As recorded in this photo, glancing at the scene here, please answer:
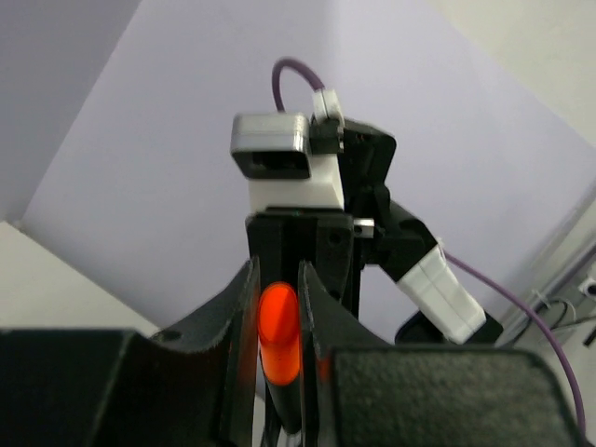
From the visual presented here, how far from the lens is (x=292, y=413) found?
0.598ft

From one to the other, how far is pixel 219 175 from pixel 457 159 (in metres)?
0.51

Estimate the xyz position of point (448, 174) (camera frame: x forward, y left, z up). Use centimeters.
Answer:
(76.9, -32.1, 10.9)

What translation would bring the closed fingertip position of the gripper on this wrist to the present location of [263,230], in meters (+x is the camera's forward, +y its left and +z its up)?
(0.063, 0.014, 0.015)

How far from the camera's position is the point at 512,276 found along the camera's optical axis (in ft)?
2.65

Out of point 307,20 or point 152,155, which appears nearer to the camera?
point 307,20

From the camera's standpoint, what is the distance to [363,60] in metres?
0.73

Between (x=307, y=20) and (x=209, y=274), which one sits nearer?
(x=307, y=20)

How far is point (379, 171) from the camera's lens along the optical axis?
30.3cm

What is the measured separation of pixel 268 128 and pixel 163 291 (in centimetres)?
73.0

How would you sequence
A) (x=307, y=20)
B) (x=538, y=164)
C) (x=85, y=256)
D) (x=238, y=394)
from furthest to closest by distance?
(x=85, y=256) → (x=538, y=164) → (x=307, y=20) → (x=238, y=394)

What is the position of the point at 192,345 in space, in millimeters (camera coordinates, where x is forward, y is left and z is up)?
(67, 19, -22)

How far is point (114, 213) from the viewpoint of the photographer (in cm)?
80.6

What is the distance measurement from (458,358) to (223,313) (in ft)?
0.22

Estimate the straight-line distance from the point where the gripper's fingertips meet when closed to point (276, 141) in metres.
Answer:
0.07

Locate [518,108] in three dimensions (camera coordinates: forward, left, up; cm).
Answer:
(74.4, -45.7, 24.2)

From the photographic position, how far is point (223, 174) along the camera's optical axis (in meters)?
0.78

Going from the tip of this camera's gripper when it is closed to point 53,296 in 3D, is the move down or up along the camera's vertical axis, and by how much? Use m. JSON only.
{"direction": "down", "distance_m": 0.116}

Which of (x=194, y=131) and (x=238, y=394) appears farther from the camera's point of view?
(x=194, y=131)

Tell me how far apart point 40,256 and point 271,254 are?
2.465 feet

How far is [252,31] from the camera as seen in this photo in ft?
2.36

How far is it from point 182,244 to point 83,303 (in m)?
0.22

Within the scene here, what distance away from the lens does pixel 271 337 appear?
0.13 metres

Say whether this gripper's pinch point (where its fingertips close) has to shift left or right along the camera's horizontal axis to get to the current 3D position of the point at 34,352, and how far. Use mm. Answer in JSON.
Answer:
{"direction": "left", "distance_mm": 18}

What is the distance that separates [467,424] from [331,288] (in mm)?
181

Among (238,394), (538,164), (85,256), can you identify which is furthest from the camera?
(85,256)

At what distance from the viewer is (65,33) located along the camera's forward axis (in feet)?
2.03
